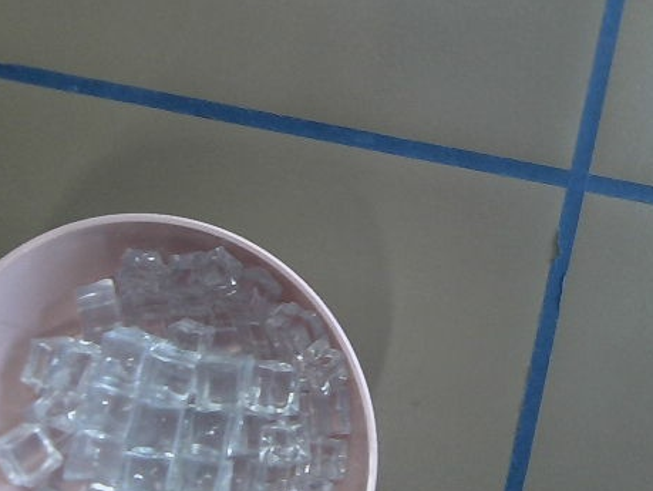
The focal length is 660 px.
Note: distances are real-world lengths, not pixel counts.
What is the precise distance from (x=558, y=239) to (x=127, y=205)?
0.245m

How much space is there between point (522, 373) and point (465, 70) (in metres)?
0.172

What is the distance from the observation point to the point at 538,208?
0.359 metres

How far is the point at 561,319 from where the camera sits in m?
0.360

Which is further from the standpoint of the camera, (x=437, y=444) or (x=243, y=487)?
(x=437, y=444)

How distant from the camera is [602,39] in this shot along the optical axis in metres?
0.351

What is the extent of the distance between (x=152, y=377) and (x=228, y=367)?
0.116 feet

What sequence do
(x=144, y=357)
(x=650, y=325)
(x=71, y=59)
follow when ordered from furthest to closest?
1. (x=71, y=59)
2. (x=650, y=325)
3. (x=144, y=357)

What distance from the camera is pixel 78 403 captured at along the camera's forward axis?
1.074 feet

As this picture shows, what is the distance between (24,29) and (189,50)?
0.098 metres

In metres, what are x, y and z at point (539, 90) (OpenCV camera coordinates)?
(0.119, -0.086, 0.356)

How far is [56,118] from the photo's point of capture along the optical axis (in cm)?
38.8

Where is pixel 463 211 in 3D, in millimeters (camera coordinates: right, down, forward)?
(76, -19, 363)

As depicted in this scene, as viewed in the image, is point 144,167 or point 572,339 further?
point 144,167

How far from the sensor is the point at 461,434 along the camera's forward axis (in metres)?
0.369

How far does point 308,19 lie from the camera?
36.9 centimetres

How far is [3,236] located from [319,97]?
0.199 metres

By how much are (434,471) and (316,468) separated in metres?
0.081

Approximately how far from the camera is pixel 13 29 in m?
0.388

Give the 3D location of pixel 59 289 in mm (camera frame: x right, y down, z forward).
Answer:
(-132, 22, 338)

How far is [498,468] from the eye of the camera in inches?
14.47

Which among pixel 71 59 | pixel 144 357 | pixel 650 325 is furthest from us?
pixel 71 59

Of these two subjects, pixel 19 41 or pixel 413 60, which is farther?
pixel 19 41
